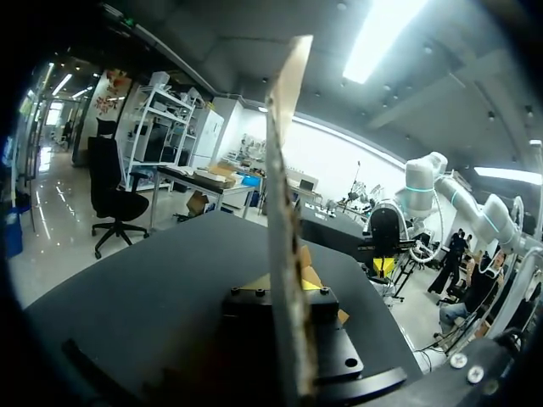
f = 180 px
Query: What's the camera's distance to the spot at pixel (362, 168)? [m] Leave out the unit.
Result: 4.643
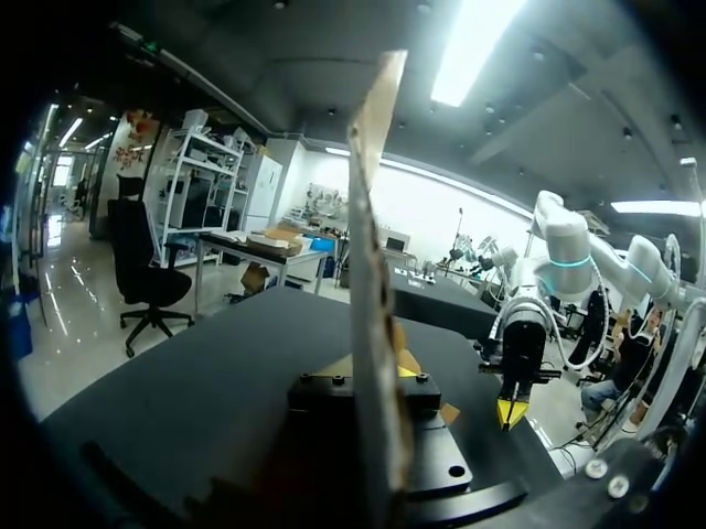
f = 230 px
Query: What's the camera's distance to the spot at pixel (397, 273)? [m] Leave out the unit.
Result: 1.689
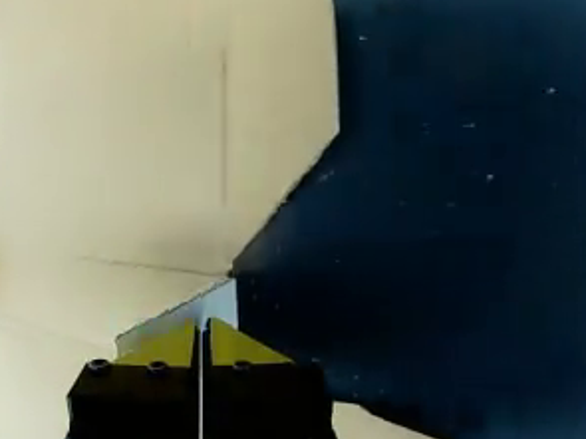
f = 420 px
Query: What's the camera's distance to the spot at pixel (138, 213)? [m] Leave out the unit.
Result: 0.134
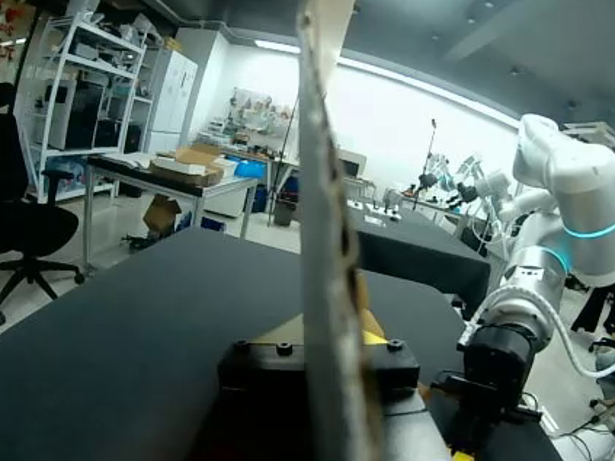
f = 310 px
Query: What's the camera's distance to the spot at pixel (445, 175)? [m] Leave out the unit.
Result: 2.069
